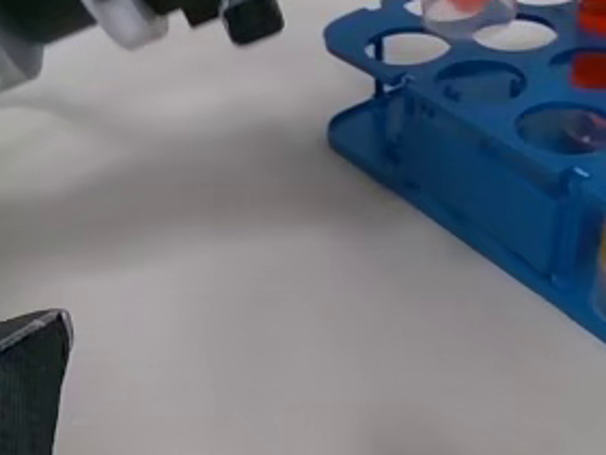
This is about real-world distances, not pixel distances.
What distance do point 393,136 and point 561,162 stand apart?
0.07m

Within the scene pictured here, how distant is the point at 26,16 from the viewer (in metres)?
0.20

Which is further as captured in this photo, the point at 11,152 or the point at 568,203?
the point at 11,152

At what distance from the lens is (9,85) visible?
0.693ft

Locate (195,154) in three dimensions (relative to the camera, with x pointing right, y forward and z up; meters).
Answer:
(-0.040, 0.320, 0.027)

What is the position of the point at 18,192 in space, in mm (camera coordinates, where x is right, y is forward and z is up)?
(-103, 307, 13)

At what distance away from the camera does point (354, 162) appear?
0.31 m

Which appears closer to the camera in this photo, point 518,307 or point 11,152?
point 518,307

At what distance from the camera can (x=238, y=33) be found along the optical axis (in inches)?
7.34

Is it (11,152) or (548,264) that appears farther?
(11,152)

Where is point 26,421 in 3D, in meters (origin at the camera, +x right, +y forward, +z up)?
(-0.028, 0.083, -0.019)

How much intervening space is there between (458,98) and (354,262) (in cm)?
5.9

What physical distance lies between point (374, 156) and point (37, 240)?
0.12 meters

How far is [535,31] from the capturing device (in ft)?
0.99

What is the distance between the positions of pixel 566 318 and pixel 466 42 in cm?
9.7

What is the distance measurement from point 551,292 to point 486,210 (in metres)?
0.03

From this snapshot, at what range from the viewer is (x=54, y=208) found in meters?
0.30

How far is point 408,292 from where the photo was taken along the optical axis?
0.840ft

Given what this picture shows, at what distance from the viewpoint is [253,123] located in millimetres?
334

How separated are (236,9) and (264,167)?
132 mm

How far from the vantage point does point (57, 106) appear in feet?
1.17
